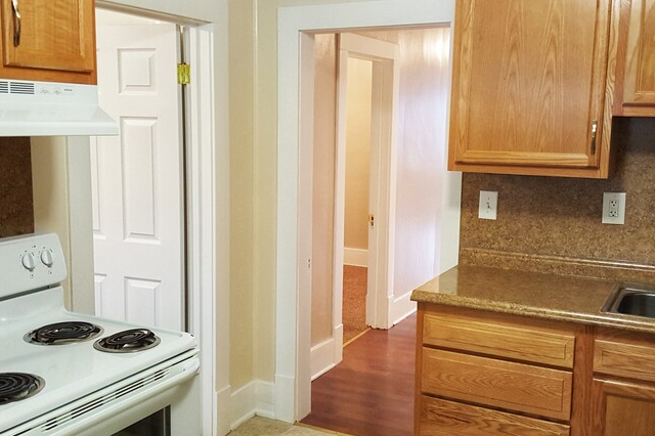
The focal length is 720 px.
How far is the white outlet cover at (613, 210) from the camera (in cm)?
285.9
